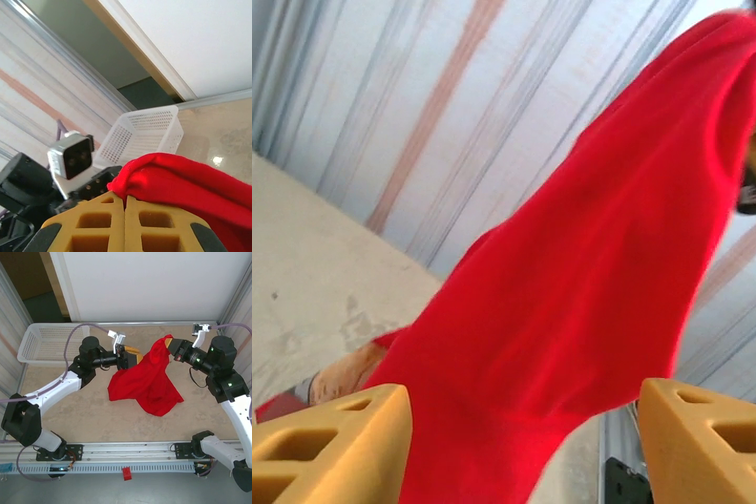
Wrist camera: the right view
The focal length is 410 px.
**Any idea how far the spot at <530, 330> is from the red t-shirt at pixel <607, 261>? Use cm. Leave out the unit.**
3.1

**Determine whether the spot at <530, 330> is located at a distance greater than 6 centimeters from the camera.**
Yes

**Does the spot at <708, 450> appear closer to the camera than the red t-shirt at pixel <607, 261> in this picture?**
Yes

**The spot at <399, 144> vs the spot at <633, 32>, which is nearer the lens?**
spot at <633, 32>

**How far does the camera sit from the spot at <731, 455>? Use cm. Leave out the unit.**
5.9

